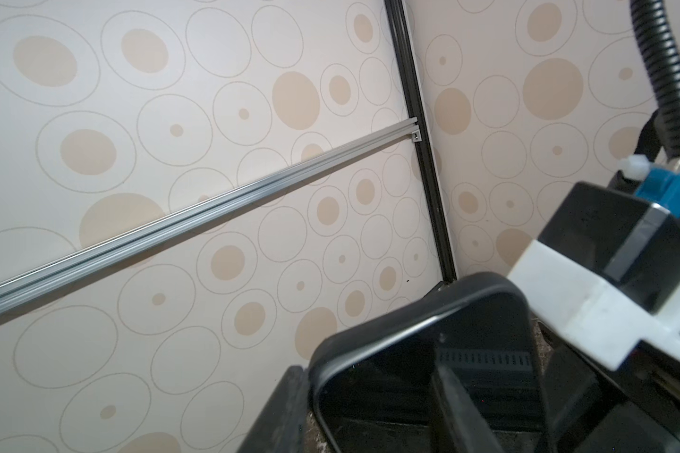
(1) The case at [420, 306] on the left side of the tool?
Solution: Nope
(2) Please tell me the depth of the phone at [379, 384] as seen from the camera. [centimetres] No need to be exact. Digits only.
Solution: 9
(3) Using the camera on the wrist, should the hand be nudged up or down to point right at the case at [420, 306]?
Solution: up
